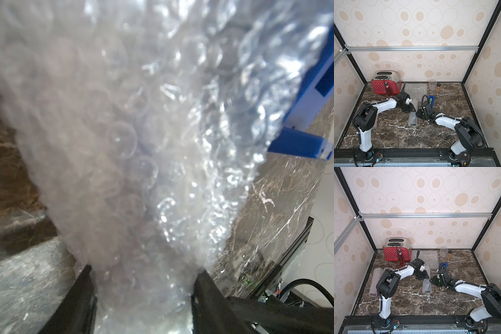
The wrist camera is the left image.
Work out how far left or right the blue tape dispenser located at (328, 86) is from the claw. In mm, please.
right 137 mm

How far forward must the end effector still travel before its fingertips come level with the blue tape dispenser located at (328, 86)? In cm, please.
roughly 8.5 cm

